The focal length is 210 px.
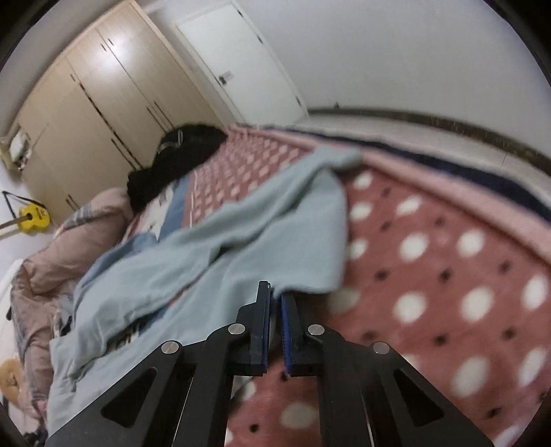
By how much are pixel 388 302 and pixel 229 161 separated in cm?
54.2

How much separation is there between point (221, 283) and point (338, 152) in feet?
0.556

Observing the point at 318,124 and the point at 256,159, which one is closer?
the point at 256,159

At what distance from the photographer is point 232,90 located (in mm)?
2015

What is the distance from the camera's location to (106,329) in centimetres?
21.5

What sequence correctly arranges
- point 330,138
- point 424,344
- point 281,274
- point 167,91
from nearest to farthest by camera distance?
point 424,344 → point 281,274 → point 330,138 → point 167,91

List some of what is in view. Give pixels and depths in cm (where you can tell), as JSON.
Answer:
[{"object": "pants", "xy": [193, 261], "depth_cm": 23.6}, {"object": "wooden wardrobe", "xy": [96, 113]}]

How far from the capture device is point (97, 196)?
789 mm

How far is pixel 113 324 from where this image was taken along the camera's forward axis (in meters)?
0.218

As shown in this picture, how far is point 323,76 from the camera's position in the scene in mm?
1649

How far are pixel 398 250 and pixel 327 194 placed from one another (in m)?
0.076

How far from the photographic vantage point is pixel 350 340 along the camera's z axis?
0.345ft

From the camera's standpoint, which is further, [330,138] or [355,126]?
[355,126]

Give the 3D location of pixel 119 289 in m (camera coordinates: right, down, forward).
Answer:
(-0.218, 0.080, 0.243)

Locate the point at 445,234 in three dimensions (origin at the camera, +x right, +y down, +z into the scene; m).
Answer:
(0.117, 0.001, 0.107)

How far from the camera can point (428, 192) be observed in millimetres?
134

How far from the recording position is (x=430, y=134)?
97.3 cm

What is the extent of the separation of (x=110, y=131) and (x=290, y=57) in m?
2.019
